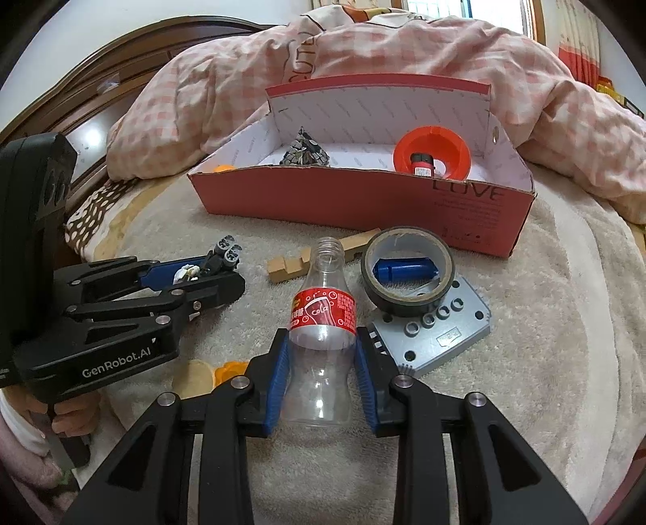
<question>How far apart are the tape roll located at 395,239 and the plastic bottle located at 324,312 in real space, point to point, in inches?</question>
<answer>2.3</answer>
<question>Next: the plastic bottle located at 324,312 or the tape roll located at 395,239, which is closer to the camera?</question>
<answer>plastic bottle</answer>
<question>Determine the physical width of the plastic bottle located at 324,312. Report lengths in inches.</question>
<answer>1.1</answer>
